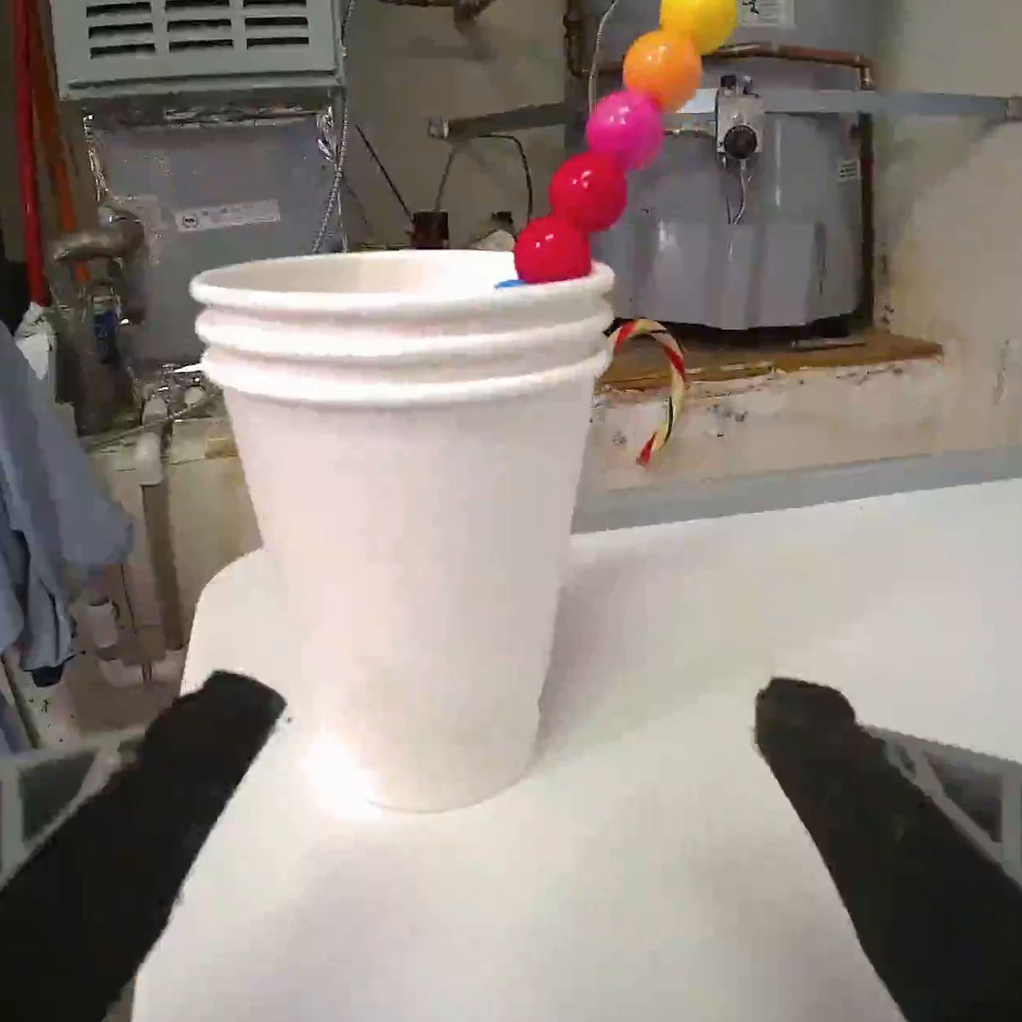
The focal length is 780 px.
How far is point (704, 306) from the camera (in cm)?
139.1
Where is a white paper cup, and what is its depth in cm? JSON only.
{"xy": [408, 404], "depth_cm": 13.4}
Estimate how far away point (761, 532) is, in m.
0.335
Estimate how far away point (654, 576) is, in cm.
30.0
